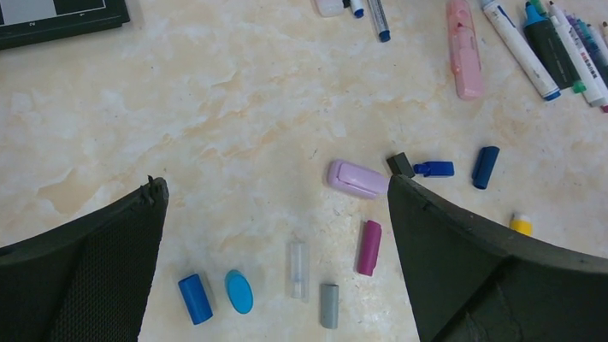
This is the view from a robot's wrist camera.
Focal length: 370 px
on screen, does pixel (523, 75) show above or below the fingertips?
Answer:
Above
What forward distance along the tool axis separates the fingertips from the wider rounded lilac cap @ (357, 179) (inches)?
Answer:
3.3 inches
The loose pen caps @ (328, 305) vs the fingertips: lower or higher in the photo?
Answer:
Lower
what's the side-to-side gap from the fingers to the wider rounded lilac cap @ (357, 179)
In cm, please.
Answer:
Right by 6.1 centimeters
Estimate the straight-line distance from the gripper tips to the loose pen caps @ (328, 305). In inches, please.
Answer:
6.6 inches
